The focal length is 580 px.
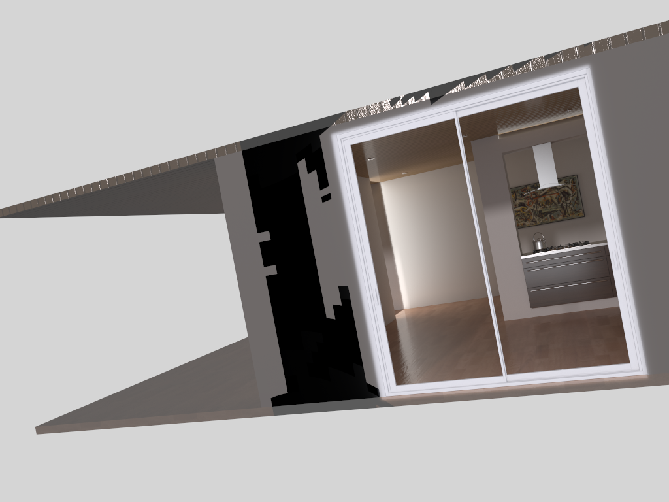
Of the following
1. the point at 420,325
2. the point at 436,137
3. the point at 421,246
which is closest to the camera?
the point at 436,137

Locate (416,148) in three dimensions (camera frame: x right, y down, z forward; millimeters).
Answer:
(1171, -1460, 8275)

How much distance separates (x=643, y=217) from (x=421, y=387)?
2.46m

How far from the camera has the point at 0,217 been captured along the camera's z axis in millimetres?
7361

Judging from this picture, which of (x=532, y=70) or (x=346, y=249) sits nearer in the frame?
(x=532, y=70)

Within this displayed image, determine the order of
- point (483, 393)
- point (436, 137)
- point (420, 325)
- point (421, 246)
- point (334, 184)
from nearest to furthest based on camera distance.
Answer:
point (483, 393) → point (334, 184) → point (436, 137) → point (420, 325) → point (421, 246)

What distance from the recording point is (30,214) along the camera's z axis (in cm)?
756

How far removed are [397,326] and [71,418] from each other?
5.19 meters

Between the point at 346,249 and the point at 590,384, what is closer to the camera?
the point at 590,384

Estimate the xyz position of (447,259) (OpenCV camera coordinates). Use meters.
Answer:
(2.30, 0.18, 11.74)

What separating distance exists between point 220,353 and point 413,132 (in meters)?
5.90

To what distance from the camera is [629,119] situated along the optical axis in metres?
4.74

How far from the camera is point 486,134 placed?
8.17 m

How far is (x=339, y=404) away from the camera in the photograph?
5846 mm

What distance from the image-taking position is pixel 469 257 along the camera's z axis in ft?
38.0

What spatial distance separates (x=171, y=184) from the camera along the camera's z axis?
730 cm

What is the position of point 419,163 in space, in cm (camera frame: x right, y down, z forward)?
(150, -153, 1016)

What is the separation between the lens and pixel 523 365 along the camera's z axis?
19.3 ft

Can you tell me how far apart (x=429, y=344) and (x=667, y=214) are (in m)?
3.82

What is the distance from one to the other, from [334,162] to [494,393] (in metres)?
2.65

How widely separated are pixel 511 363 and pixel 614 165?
2.29 meters

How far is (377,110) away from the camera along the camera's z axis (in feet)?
18.0

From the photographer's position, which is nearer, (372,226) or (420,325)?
(420,325)
